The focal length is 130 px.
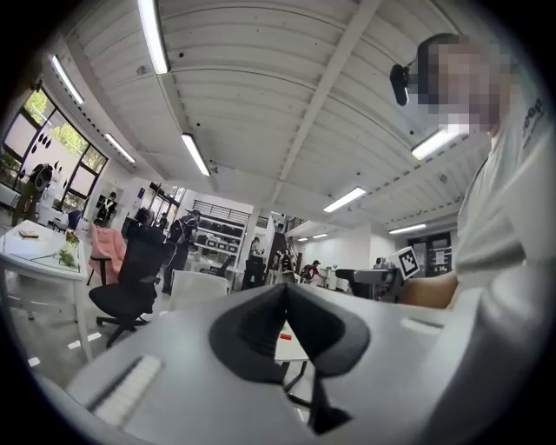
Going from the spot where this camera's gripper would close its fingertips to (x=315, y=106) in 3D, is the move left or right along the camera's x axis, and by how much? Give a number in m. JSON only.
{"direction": "right", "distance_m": 0.375}

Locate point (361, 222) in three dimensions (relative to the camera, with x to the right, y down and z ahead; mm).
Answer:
(2866, 99, 4171)

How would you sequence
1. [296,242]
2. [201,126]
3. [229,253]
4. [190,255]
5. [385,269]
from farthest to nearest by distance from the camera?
[296,242], [229,253], [190,255], [201,126], [385,269]

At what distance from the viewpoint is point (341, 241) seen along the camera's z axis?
4.919 m

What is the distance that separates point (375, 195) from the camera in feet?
8.050

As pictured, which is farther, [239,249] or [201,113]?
[239,249]

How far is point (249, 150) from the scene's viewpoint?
7.256 feet

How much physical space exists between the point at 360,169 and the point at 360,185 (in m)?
0.535

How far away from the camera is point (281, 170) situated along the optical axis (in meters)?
2.623

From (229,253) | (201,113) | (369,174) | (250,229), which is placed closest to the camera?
(201,113)

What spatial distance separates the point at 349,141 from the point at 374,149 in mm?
425

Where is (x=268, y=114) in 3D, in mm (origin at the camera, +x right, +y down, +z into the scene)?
(-155, -1423, 1468)

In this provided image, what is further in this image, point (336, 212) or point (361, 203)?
point (336, 212)

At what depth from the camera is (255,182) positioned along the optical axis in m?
3.291

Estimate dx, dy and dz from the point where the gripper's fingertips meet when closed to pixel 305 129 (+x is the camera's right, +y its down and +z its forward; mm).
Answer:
(310, -1207, 1349)

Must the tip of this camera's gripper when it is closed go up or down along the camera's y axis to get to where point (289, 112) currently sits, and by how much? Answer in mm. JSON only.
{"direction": "up", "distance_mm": 1439}

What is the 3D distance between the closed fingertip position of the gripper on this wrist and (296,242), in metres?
5.751

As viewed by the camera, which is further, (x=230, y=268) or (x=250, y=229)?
(x=250, y=229)

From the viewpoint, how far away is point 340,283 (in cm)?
433.7

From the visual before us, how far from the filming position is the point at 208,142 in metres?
2.103

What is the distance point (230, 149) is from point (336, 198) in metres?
2.725

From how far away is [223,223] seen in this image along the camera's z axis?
3402 millimetres

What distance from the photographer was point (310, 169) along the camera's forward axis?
241.3 centimetres

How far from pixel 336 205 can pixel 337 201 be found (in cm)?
19.1

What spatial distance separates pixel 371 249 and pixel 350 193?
2584 millimetres

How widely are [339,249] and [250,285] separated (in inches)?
144.78

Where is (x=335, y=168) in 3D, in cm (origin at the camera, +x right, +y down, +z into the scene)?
(101.6, -95.7, 220.5)
